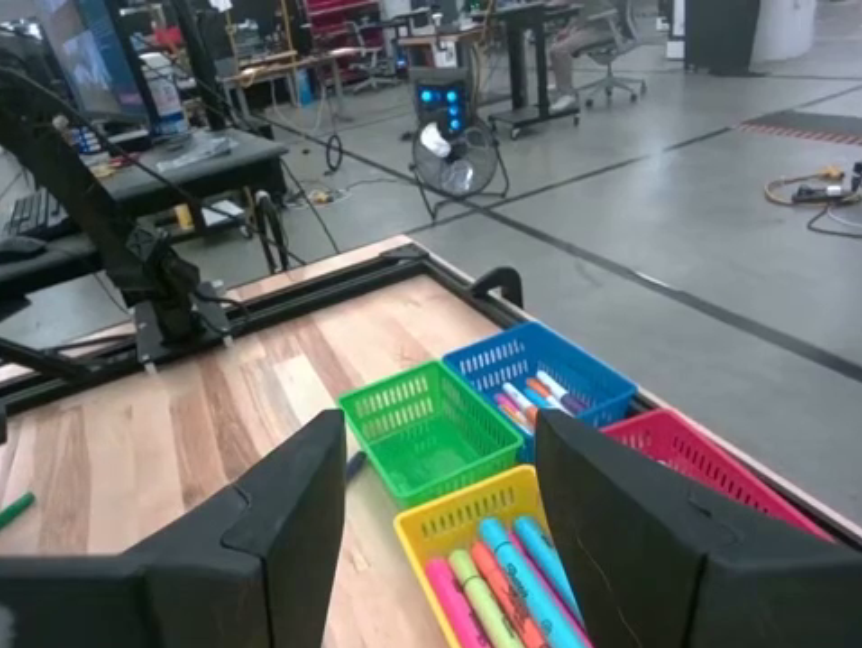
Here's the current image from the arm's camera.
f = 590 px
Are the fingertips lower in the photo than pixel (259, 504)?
no
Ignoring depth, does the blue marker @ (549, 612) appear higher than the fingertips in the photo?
no
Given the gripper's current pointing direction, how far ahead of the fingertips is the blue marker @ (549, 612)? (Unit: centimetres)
17.7
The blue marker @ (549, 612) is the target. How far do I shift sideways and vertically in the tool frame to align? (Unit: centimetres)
right 9.1, down 23.5
